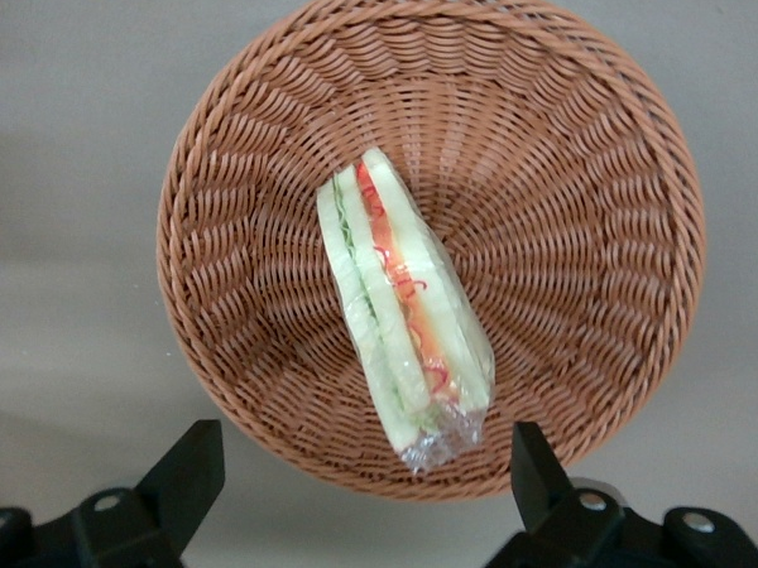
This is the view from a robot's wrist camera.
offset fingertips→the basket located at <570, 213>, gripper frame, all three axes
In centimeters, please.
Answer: right: 11.0, then up: 6.4, then forward: 14.0
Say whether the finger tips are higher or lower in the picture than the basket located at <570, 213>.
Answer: lower
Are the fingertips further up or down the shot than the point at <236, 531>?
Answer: up
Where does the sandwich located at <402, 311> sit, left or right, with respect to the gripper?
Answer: right
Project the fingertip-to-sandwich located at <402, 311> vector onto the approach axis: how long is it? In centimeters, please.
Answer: 6.6
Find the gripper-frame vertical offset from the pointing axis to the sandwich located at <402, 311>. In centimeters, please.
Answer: up: 2.4
